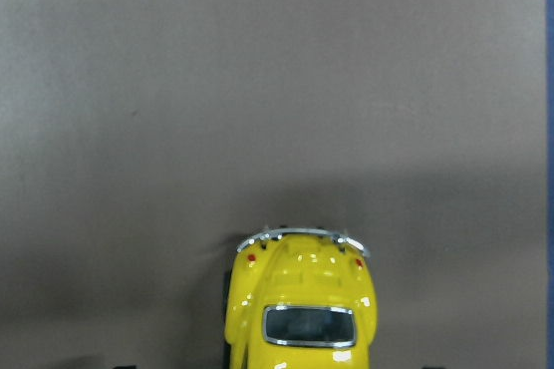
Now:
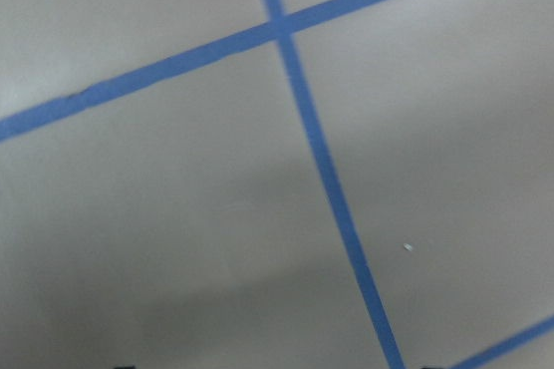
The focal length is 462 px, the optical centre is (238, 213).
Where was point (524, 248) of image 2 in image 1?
out of view
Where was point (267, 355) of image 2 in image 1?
hidden
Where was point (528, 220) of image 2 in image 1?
out of view
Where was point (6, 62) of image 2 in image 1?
out of view
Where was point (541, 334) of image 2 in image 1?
out of view
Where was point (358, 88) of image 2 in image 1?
out of view
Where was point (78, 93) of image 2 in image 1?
out of view
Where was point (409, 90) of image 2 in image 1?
out of view
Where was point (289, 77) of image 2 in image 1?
out of view
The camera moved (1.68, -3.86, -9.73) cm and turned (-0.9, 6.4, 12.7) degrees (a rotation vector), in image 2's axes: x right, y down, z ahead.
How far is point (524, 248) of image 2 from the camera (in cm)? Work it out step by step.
In image 1: out of view, so can't triangulate
Depth by eye ≈ 29.1 cm
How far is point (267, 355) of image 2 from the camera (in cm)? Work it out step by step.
In image 1: hidden, so can't triangulate
Depth by eye ≈ 27.2 cm
